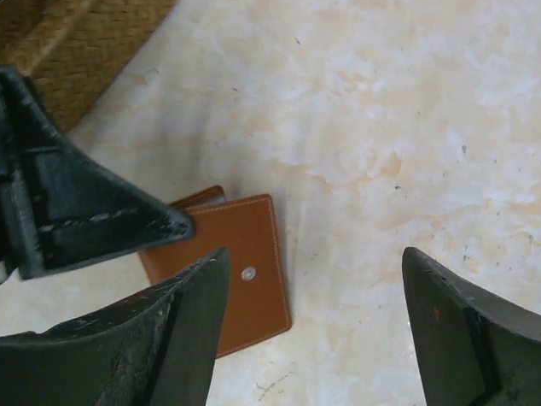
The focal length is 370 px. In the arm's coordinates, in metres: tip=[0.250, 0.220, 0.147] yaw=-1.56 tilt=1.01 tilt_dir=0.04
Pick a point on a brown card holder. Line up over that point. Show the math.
Brown card holder: at (234, 222)
Spot straight below the gripper: (327, 254)
Offset right in the image ≈ -0.062 m
Offset up in the image ≈ 0.022 m
Image right, in the arm's axes = (cos(yaw), sin(yaw)) = (cos(-1.56), sin(-1.56)) = (0.011, -1.000)
Image up, in the arm's axes = (-sin(yaw), cos(yaw)) = (1.000, 0.011)
Move = offset right × image right + offset up × image up = -0.062 × (0.011, -1.000) + 0.022 × (1.000, 0.011) = (0.021, 0.062) m
Target = tip + move = (0.250, 0.220) + (0.021, 0.062) = (0.271, 0.282) m
Length of the move = √(0.021² + 0.062²) = 0.065 m
Lined up already (within 0.02 m)? 0.065 ≥ 0.02, so no
